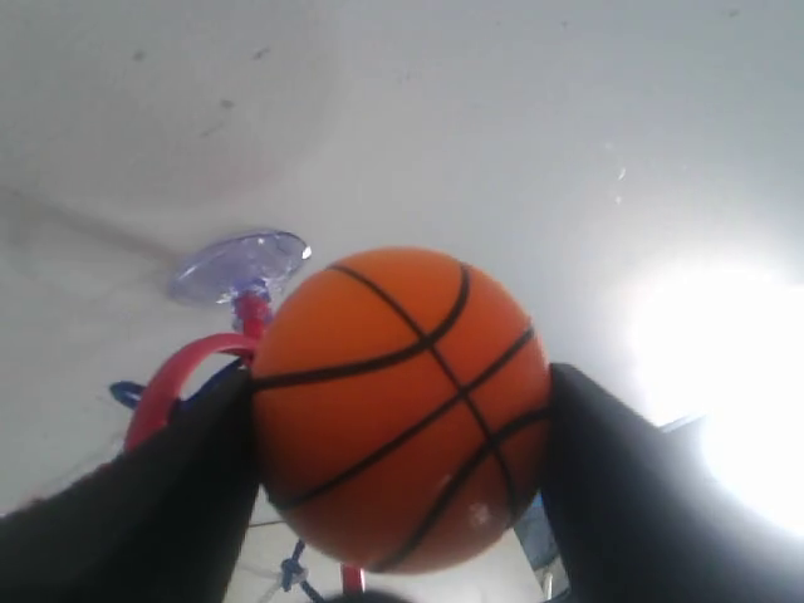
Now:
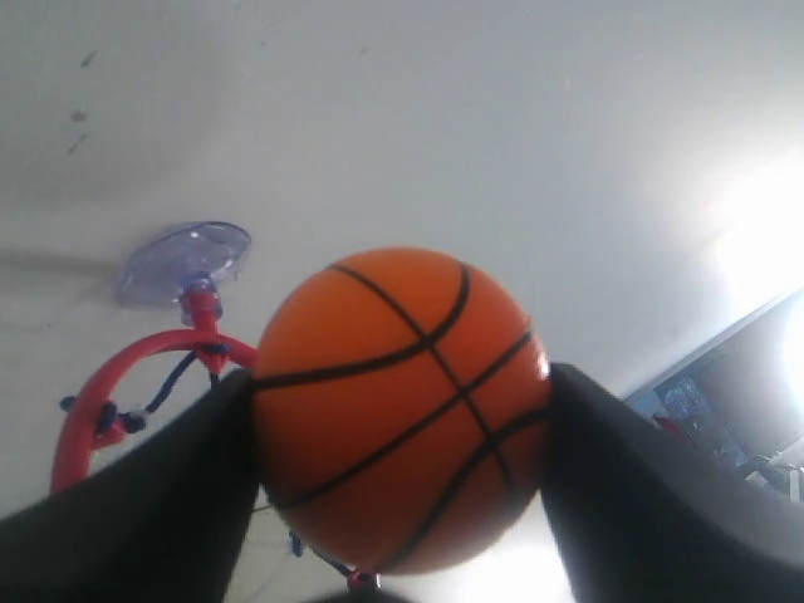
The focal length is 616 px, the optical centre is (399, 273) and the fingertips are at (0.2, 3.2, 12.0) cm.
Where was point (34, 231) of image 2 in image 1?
[130, 207]
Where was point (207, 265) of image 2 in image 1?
[266, 273]
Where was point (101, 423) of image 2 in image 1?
[169, 420]
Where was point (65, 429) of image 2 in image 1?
[135, 422]
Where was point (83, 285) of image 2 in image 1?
[145, 270]
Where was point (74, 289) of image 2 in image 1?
[135, 272]
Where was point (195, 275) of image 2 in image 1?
[253, 281]
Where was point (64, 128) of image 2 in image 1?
[207, 113]
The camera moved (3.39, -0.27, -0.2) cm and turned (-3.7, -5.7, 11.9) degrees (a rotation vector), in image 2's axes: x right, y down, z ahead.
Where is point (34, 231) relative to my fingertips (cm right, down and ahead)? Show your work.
In image 1: (130, 207)
Lens distortion: small
Without the rotation = (130, 207) rotated by (3.7, 5.7, -11.9) degrees = (187, 219)
Disparity in x = 187 - 34 = 153 px
Pixels from centre = 187 - 399 = -212 px
Depth = (focal length * move right - pixels from centre * move ahead) / disparity = (616 * 3.39 - (-212) * (-0.2)) / 153 = (2088.24 - 42.4) / 153 = 2045.84 / 153 = 13.4 cm
Right of the camera = (x - centre x) * depth / focal length = (34 - 399) * 13.4 / 616 = -7.9 cm
Down from the camera = (y - centre y) * depth / focal length = (231 - 273) * 13.4 / 616 = -0.9 cm
Offset = (right, down, depth) - fingertips = (-7.9, -0.9, 13.4) - (0.2, 3.2, 12.0) = (-8.1, -4.1, 1.4) cm
Between the fingers? no
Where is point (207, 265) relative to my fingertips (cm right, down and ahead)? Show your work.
In image 1: (266, 273)
Lens distortion: small
Without the rotation = (266, 273) rotated by (3.7, 5.7, -11.9) degrees = (327, 254)
Disparity in x = 327 - 207 = 120 px
Pixels from centre = 327 - 399 = -72 px
Depth = (focal length * move right - pixels from centre * move ahead) / disparity = (616 * 3.39 - (-72) * (-0.2)) / 120 = (2088.24 - 14.4) / 120 = 2073.84 / 120 = 17.3 cm
Right of the camera = (x - centre x) * depth / focal length = (207 - 399) * 17.3 / 616 = -5.4 cm
Down from the camera = (y - centre y) * depth / focal length = (265 - 273) * 17.3 / 616 = -0.2 cm
Offset = (right, down, depth) - fingertips = (-5.4, -0.2, 17.3) - (0.2, 3.2, 12.0) = (-5.6, -3.4, 5.3) cm
Between the fingers? no
